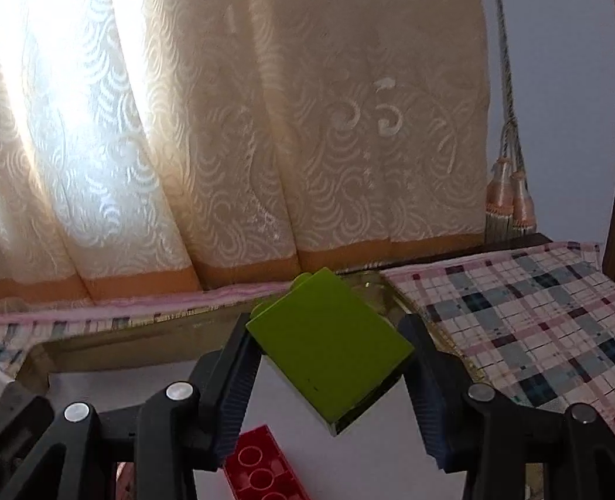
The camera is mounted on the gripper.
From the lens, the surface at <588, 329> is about 0.224 m away.
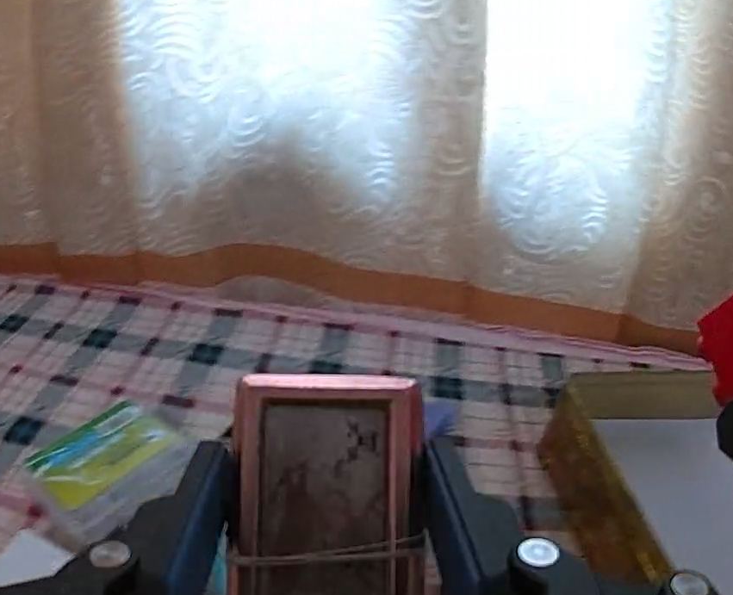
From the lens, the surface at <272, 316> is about 0.405 m away.
